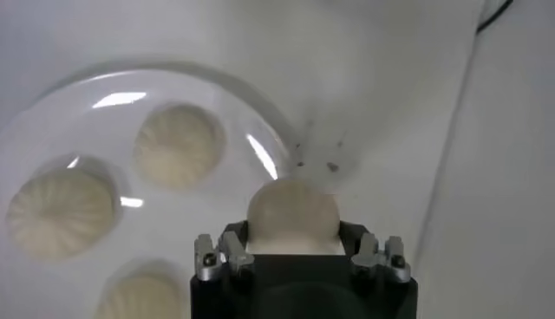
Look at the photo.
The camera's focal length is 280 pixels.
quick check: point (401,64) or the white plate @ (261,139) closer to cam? the white plate @ (261,139)
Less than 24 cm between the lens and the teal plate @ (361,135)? teal plate not found
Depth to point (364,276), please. around 12.2 cm
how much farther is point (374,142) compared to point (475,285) around 10.3 cm
